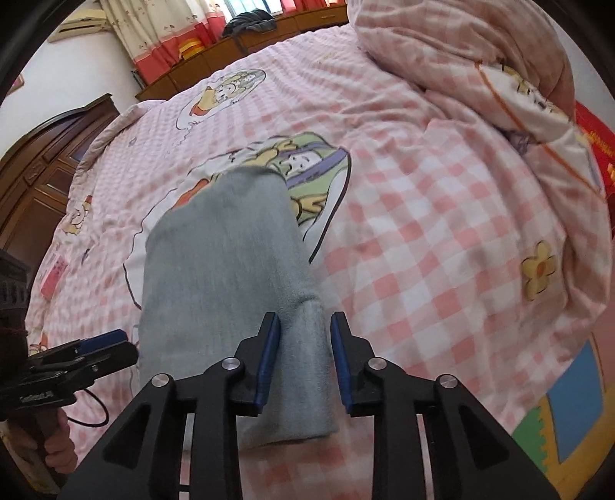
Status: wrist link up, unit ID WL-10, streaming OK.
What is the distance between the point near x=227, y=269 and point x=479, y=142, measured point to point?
25.6 centimetres
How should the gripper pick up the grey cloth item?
Pinch the thick folded edge between the jaws and lift slowly so it doesn't unfold.
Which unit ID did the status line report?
WL-10
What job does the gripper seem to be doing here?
It seems to be folding or handling a piece of clothing on a bed.
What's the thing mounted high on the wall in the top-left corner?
It looks like a white air conditioner unit.
